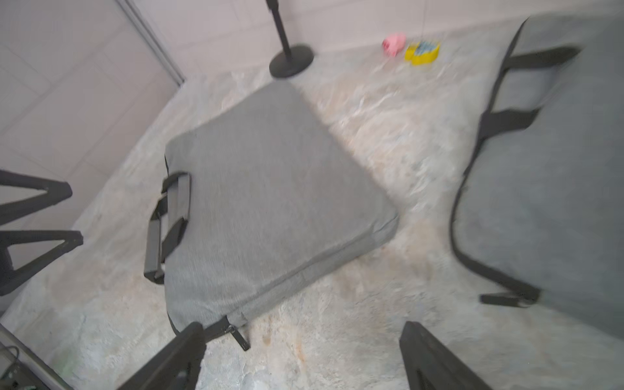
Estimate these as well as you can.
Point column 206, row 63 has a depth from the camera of 0.680 m.
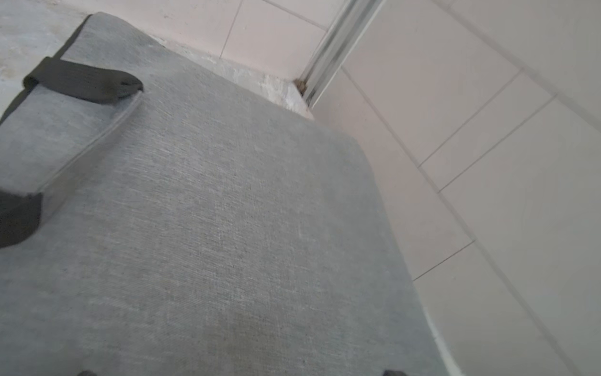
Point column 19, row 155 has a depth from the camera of 0.131 m.
